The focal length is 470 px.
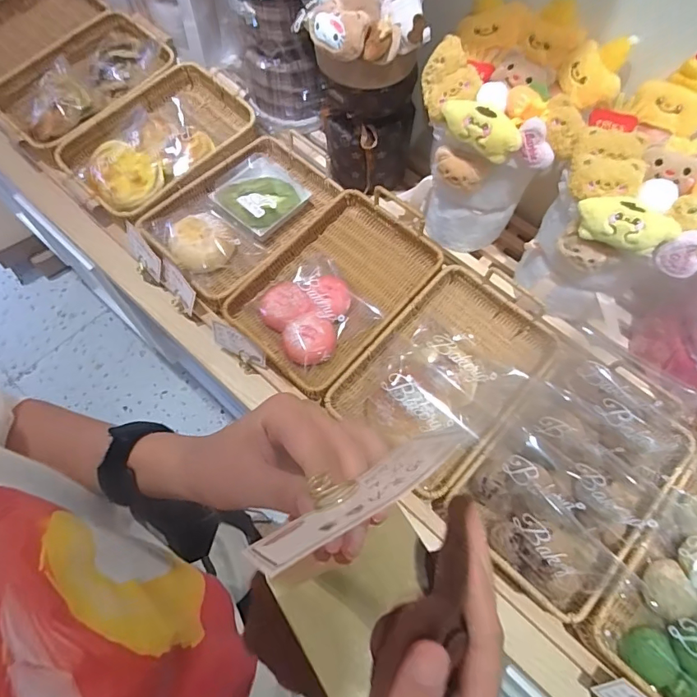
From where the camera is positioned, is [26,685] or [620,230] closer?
[26,685]

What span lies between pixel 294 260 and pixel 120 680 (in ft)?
2.015

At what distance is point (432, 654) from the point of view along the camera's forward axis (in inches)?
6.80

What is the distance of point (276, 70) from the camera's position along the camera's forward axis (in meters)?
0.797

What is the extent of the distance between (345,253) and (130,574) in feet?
1.910

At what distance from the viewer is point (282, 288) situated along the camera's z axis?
70.9cm

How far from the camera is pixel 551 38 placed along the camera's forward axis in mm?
596

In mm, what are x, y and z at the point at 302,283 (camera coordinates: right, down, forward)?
(-71, -99, 716)

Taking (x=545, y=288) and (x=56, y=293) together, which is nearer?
(x=545, y=288)

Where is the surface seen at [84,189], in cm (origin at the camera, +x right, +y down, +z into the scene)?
(-43.5, -26.2, 77.1)

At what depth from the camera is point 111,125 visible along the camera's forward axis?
827mm

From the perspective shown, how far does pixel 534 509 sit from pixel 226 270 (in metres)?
0.555

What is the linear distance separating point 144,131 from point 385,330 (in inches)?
21.84

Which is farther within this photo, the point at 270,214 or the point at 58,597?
the point at 270,214

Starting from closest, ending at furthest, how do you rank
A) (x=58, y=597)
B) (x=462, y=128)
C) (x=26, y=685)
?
(x=26, y=685) → (x=58, y=597) → (x=462, y=128)

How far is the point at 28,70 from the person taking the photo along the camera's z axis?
0.876 meters

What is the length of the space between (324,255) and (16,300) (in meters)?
1.564

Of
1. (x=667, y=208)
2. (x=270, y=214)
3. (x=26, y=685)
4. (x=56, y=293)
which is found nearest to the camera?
(x=26, y=685)

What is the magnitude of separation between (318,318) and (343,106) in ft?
1.071

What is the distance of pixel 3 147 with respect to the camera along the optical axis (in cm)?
120.6

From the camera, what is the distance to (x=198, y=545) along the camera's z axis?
0.327m

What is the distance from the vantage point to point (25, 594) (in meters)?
0.195

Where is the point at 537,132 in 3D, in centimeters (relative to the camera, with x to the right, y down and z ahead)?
(22.0, -25.1, 54.3)
